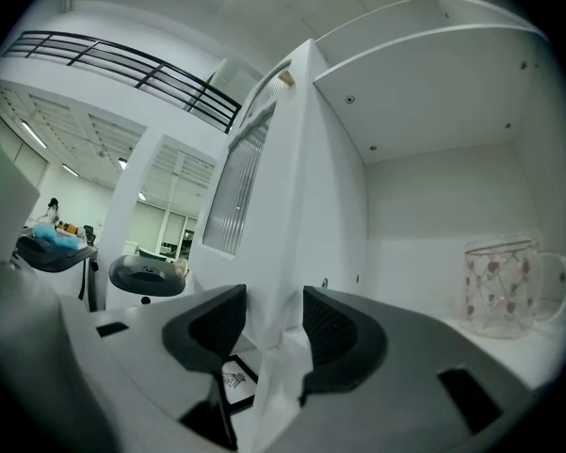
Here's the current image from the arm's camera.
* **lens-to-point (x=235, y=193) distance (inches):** 7
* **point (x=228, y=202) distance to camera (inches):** 8
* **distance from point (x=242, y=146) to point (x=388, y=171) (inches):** 13
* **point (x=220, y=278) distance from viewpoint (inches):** 5
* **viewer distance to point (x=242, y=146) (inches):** 10
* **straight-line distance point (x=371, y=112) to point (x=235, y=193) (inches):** 10
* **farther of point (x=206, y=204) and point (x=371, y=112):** point (x=206, y=204)
